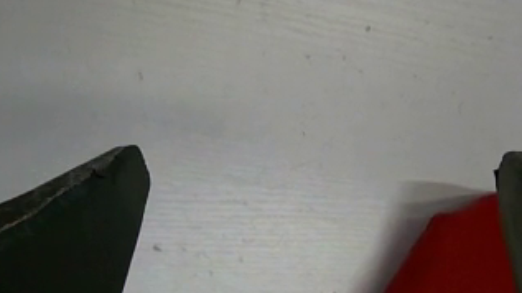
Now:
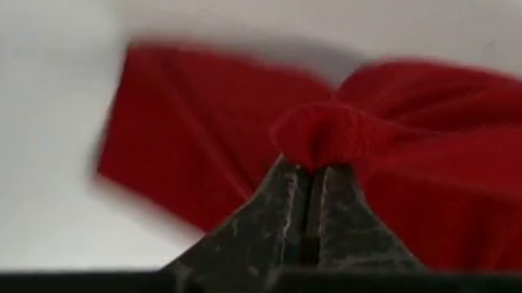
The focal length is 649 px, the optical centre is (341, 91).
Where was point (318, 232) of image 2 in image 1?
on the gripper
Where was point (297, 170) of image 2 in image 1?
on the gripper
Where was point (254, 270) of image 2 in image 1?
on the gripper
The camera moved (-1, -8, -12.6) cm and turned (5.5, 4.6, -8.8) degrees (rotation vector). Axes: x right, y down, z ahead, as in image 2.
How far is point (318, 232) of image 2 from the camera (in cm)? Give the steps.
Match in image 1: it moves with the camera, so can't triangulate
Depth by eye ≈ 9.4 cm
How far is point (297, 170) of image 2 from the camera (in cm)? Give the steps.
Match in image 1: it moves with the camera, so can't triangulate
Depth by eye ≈ 12.6 cm
